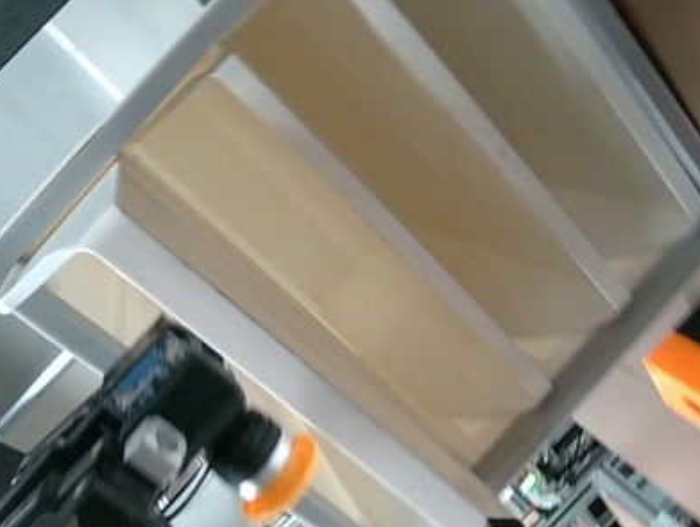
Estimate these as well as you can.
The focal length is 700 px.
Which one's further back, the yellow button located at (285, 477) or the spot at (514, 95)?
the spot at (514, 95)

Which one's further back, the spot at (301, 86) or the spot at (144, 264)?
the spot at (301, 86)

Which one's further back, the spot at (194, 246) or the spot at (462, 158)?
the spot at (462, 158)

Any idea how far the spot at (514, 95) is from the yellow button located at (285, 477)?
8.8 inches

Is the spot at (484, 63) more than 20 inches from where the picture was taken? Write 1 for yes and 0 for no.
0

